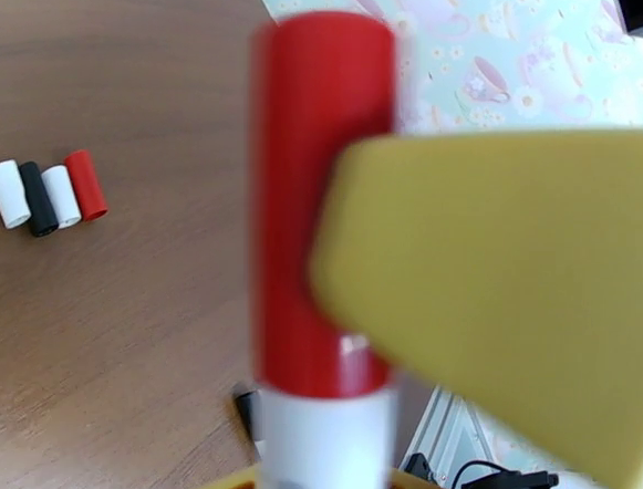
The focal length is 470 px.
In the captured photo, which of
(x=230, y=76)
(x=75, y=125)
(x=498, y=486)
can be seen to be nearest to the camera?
(x=75, y=125)

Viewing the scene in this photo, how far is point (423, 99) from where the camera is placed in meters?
0.585

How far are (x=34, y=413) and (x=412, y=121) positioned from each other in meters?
0.550

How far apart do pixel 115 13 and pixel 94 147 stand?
0.447 ft

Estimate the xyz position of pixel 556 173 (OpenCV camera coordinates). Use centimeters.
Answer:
(1.6, -0.5, 2.9)

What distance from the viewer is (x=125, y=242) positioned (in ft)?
0.850

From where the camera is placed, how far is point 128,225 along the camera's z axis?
26.5 centimetres

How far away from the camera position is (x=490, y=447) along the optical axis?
2.107ft

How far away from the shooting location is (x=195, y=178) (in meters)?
0.332

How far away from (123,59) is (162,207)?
4.79 inches

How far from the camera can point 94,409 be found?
0.202 meters

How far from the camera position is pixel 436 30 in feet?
1.811

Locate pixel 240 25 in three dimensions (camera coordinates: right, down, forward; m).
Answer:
(-0.091, -0.245, 0.477)

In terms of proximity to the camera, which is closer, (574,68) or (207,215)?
(207,215)

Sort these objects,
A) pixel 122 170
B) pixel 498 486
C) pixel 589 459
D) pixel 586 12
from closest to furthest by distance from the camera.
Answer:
pixel 589 459, pixel 122 170, pixel 498 486, pixel 586 12

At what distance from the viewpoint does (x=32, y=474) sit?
159mm

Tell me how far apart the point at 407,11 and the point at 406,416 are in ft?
1.648

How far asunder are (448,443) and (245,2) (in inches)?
23.50

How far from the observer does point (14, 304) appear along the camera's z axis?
186 millimetres

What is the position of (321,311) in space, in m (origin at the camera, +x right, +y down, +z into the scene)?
(0.000, 0.006, 0.038)

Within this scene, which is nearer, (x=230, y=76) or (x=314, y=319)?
(x=314, y=319)

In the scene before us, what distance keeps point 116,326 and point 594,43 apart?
60.1 centimetres

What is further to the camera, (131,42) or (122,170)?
(131,42)
